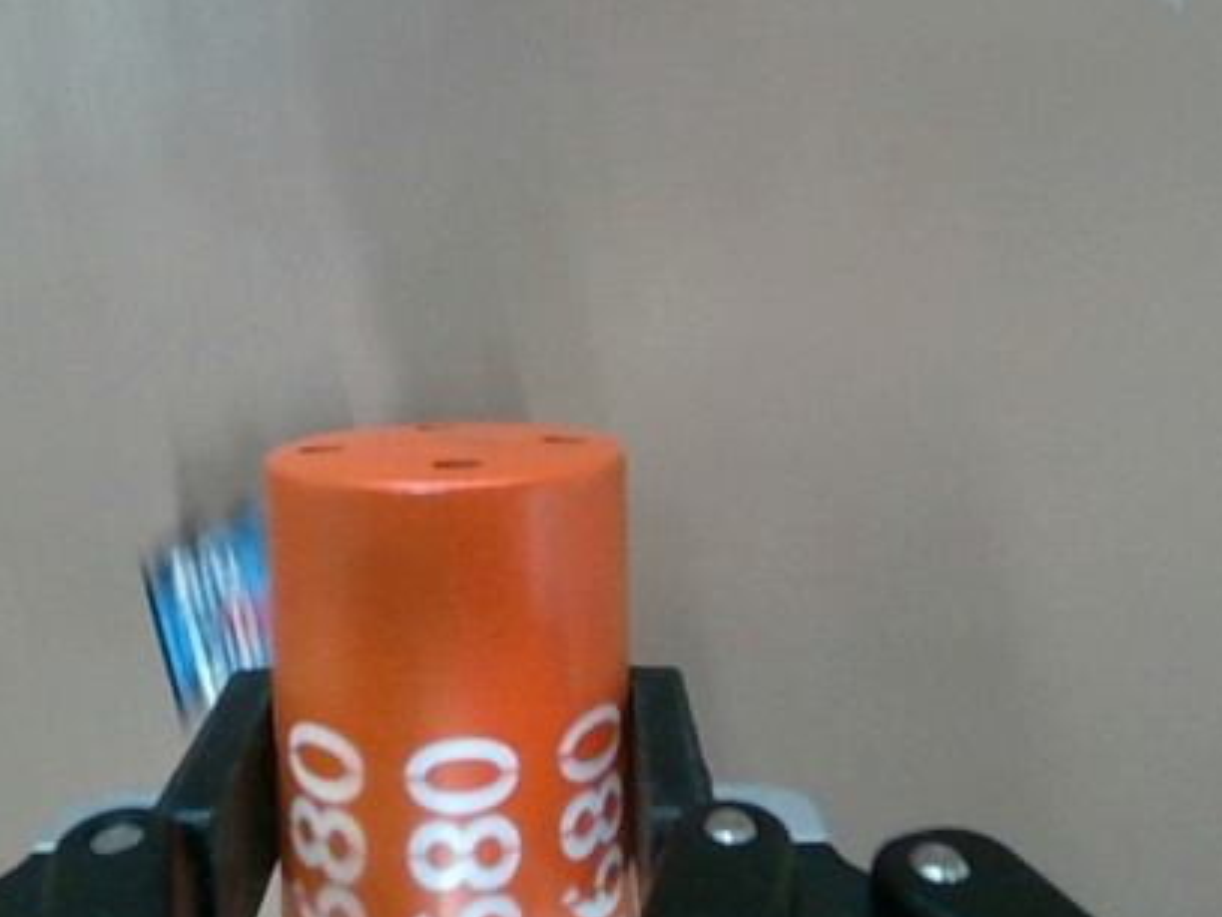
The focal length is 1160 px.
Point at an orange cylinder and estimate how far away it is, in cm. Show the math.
Pixel: (450, 555)
Edges: (277, 715), (624, 707)
Span in the image = √((624 − 277)² + (715 − 707)²) = 347 px
Real span ≈ 4.0 cm
Depth = focal length × real span / span in the image = 1160 × 4.0 / 347 = 13.4 cm
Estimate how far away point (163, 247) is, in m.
0.257
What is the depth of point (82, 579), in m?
0.255
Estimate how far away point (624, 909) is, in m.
0.134
